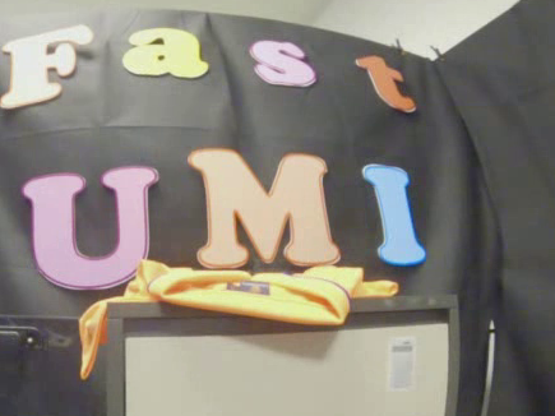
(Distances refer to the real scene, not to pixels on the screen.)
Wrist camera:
**From the spot at pixel [206, 63], how far is the spot at pixel [414, 345]?**
94.8 cm.

**Please give distance of the spot at pixel [160, 328] from the spot at pixel [354, 149].**
87.2 cm.

**The spot at pixel [384, 202] from the spot at pixel [27, 15], distance?**
115.6 cm.

**Is the spot at pixel [384, 202] nearer the camera than the spot at pixel [160, 328], or is it the reverse?**
The spot at pixel [160, 328].

**Is the spot at pixel [414, 345] located more distant from the camera compared to the spot at pixel [354, 149]? Return a boolean.**
False

**How far back from the lens is the spot at pixel [206, 63]?**
106.8 cm.

